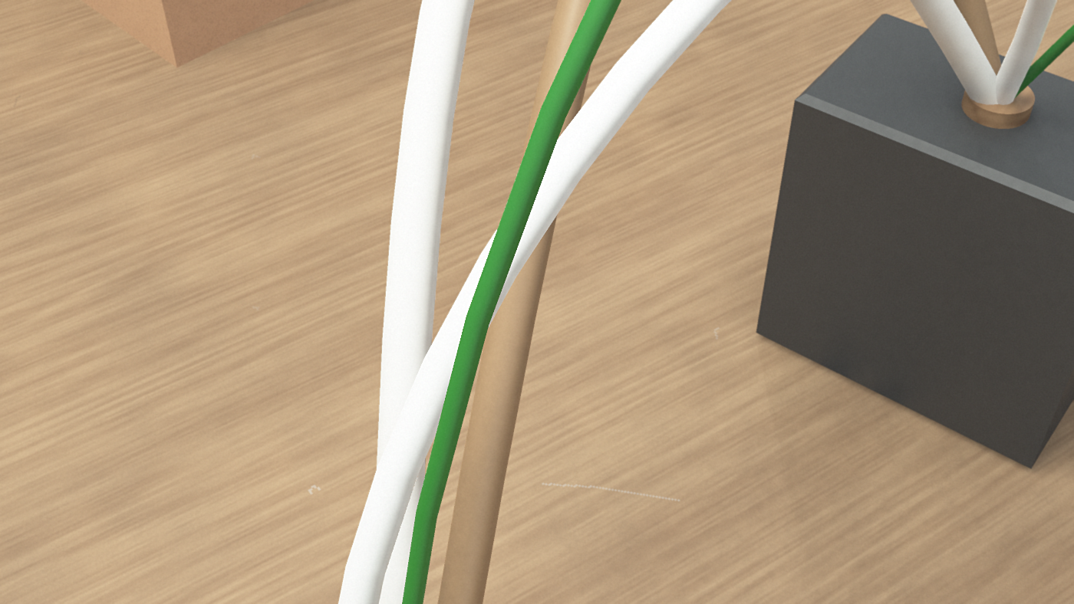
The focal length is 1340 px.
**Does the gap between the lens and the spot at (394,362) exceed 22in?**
no

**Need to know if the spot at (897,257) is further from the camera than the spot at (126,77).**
no

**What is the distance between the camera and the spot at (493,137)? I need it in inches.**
The depth is 21in.

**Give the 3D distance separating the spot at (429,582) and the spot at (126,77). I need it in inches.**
They're about 11in apart.

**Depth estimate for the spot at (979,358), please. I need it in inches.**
15in.

